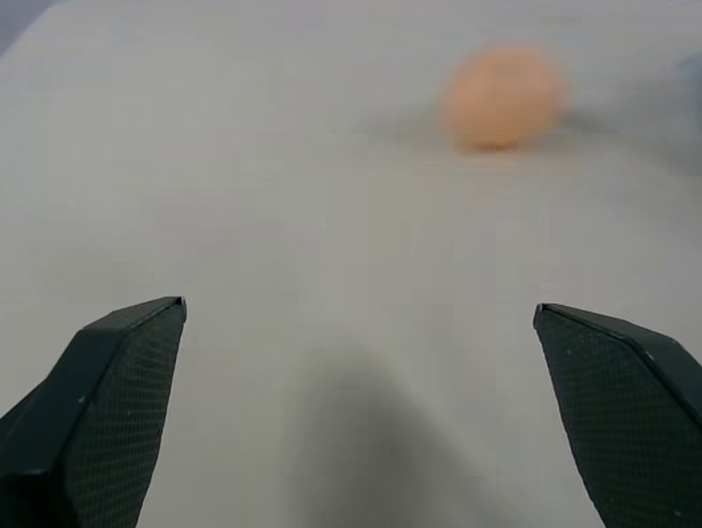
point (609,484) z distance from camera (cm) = 7.8
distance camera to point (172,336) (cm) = 9.5
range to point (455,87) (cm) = 22.0
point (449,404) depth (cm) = 13.0
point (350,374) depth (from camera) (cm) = 13.7
